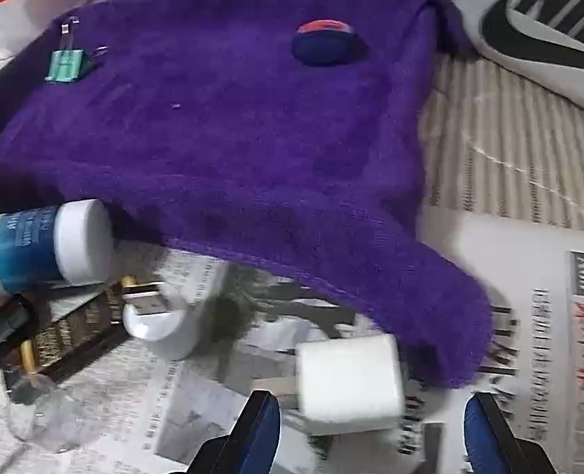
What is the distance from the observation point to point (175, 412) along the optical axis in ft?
0.463

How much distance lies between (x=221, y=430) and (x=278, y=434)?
0.035 meters

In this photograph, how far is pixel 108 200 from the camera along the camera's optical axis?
170 millimetres

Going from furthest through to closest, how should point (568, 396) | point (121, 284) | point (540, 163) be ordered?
point (540, 163) > point (121, 284) > point (568, 396)

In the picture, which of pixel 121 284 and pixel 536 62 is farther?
pixel 536 62

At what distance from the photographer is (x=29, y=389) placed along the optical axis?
0.481 ft

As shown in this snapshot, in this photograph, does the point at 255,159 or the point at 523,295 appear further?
the point at 255,159

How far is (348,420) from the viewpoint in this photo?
11.2cm

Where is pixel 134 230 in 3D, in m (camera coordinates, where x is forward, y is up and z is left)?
(0.183, 0.004, 0.070)

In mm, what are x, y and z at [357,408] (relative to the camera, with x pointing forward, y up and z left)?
(111, -47, -17)

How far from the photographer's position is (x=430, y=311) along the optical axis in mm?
126

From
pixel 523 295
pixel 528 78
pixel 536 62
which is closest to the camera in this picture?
pixel 523 295

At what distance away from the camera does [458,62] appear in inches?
10.17

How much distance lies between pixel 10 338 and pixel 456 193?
0.213 meters

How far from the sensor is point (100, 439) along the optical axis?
13.7cm

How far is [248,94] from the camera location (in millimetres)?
243

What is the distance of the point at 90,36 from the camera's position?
332mm

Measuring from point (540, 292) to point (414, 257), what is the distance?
60 mm

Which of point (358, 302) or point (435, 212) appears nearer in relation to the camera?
point (358, 302)

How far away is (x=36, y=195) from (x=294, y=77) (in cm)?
15.8

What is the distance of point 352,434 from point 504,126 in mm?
182

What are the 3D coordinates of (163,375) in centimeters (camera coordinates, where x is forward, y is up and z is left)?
(15.1, -4.9, 4.9)

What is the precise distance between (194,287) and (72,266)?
52mm
